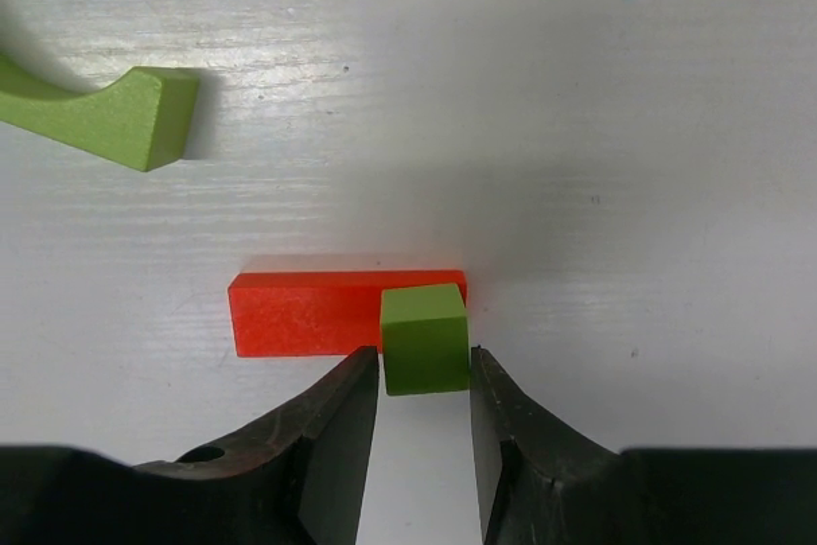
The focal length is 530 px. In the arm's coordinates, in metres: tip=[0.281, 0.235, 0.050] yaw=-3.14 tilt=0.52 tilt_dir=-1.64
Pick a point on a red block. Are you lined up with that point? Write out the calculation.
Red block: pixel (286, 314)
Going straight down, the gripper lands at: (421, 359)
Offset right in the picture ≈ -0.044 m
Offset up in the picture ≈ 0.005 m
Picture right, in the arm's axes = (cos(yaw), sin(yaw)) = (cos(-3.14), sin(-3.14)) = (-1.000, -0.002)
Picture up, in the arm's axes = (-sin(yaw), cos(yaw)) = (0.002, -1.000)
Move = offset right · picture right + offset up · picture up = -0.044 · (-1.000, -0.002) + 0.005 · (0.002, -1.000) = (0.044, -0.005) m
New position = tip + move = (0.281, 0.235) + (0.044, -0.005) = (0.325, 0.230) m
Length of the move = √(0.044² + (-0.005)²) = 0.044 m
Lined up (within 0.02 m)? 0.044 ≥ 0.02, so no
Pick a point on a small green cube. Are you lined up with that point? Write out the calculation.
Small green cube: pixel (423, 318)
Going straight down, the gripper lands at: (421, 359)
Offset right in the picture ≈ 0.000 m
Offset up in the picture ≈ 0.012 m
Picture right, in the arm's axes = (cos(yaw), sin(yaw)) = (cos(-3.14), sin(-3.14)) = (-1.000, -0.002)
Picture up, in the arm's axes = (-sin(yaw), cos(yaw)) = (0.002, -1.000)
Move = offset right · picture right + offset up · picture up = 0.000 · (-1.000, -0.002) + 0.012 · (0.002, -1.000) = (0.000, -0.012) m
New position = tip + move = (0.281, 0.235) + (0.000, -0.012) = (0.281, 0.223) m
Length of the move = √(0.000² + (-0.012)²) = 0.012 m
Lined up (within 0.02 m)? 0.012 < 0.02, so yes
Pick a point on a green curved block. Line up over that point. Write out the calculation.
Green curved block: pixel (132, 123)
Going straight down, the gripper lands at: (421, 359)
Offset right in the picture ≈ -0.074 m
Offset up in the picture ≈ 0.064 m
Picture right, in the arm's axes = (cos(yaw), sin(yaw)) = (cos(-3.14), sin(-3.14)) = (-1.000, -0.002)
Picture up, in the arm's axes = (-sin(yaw), cos(yaw)) = (0.002, -1.000)
Move = offset right · picture right + offset up · picture up = -0.074 · (-1.000, -0.002) + 0.064 · (0.002, -1.000) = (0.074, -0.064) m
New position = tip + move = (0.281, 0.235) + (0.074, -0.064) = (0.355, 0.171) m
Length of the move = √(0.074² + (-0.064)²) = 0.098 m
Lined up to begin with (within 0.02 m)? 0.098 ≥ 0.02, so no
